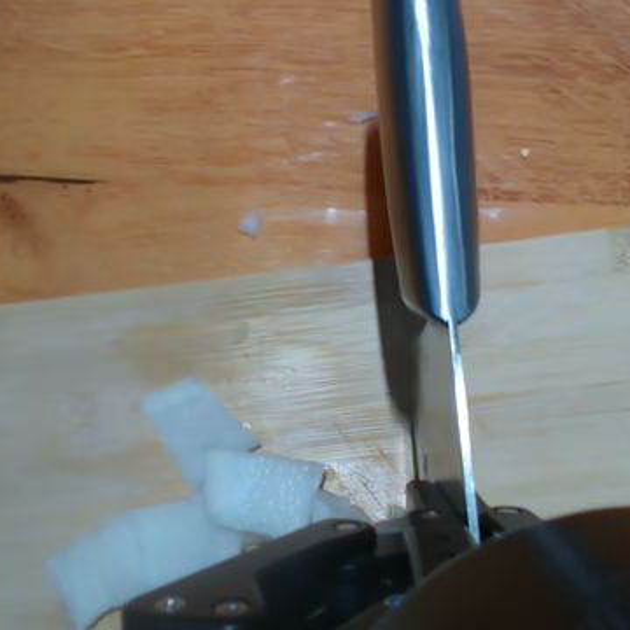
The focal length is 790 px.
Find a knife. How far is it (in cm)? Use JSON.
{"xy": [443, 273], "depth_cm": 17.6}
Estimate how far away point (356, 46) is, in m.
0.322
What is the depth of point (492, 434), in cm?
26.6
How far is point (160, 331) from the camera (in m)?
0.281
